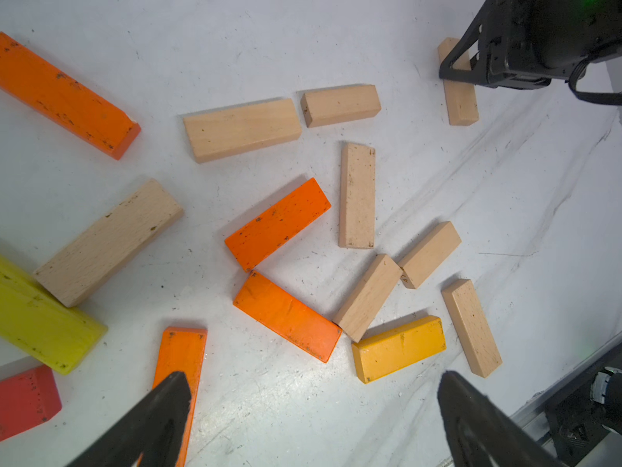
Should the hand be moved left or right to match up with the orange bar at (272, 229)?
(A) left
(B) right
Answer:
A
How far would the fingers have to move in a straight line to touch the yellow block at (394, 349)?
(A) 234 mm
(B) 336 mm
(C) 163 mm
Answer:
C
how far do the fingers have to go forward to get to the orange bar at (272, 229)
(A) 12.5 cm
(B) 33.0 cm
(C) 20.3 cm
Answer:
A
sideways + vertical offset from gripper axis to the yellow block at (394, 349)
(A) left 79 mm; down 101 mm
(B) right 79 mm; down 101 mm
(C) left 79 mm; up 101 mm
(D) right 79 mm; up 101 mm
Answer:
B
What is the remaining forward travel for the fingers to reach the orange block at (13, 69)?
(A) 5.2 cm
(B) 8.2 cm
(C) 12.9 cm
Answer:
C
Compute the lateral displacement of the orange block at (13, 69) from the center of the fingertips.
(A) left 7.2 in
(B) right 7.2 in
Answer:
A
